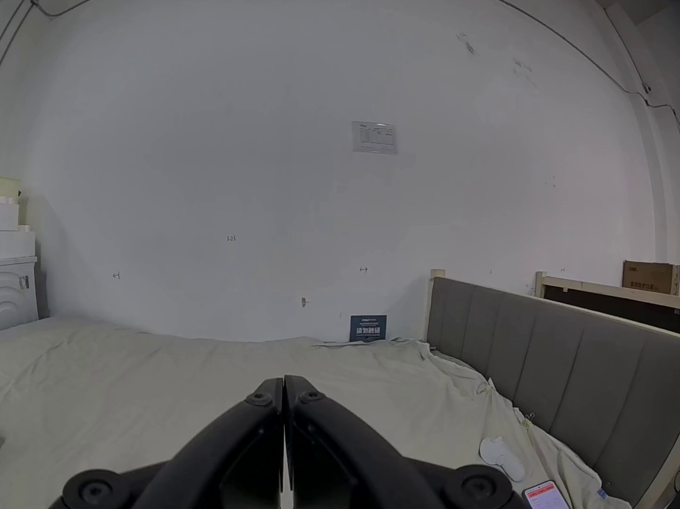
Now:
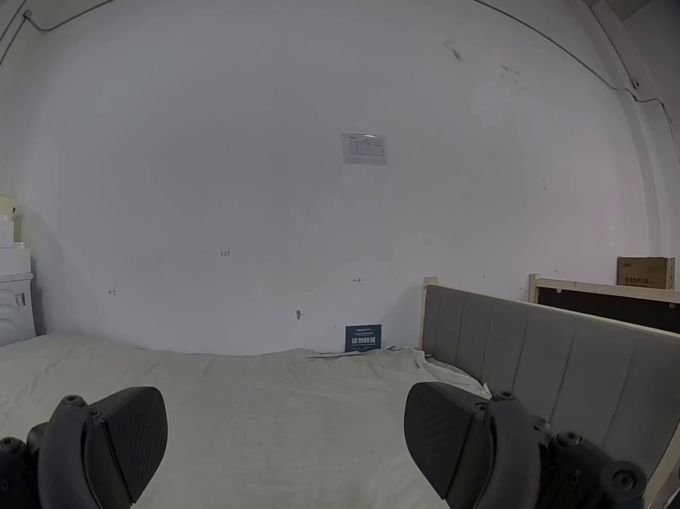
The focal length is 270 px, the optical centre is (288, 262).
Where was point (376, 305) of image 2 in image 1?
[382, 296]
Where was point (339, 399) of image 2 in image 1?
[342, 388]
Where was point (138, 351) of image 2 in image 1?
[141, 335]
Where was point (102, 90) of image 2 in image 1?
[111, 74]
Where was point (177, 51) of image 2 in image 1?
[186, 36]
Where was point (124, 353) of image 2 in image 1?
[127, 338]
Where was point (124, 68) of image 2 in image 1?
[133, 52]
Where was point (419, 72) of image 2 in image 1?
[431, 64]
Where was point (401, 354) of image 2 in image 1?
[405, 345]
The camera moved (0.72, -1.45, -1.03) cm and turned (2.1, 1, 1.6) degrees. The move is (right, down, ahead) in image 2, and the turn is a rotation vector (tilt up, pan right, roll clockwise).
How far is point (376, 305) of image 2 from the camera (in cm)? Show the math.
Match in image 1: (382, 296)
Lens distortion: small
With the camera's turn undone = (382, 296) rotated by (-2.1, -1, -1.6) degrees = (378, 303)
Disparity in x = 378 - 376 = 2 px, too small to triangulate
Depth by eye ≈ 123.2 cm
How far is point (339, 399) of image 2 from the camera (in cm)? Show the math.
Match in image 1: (342, 388)
Lens distortion: too large to triangulate
Depth by eye ≈ 73.4 cm
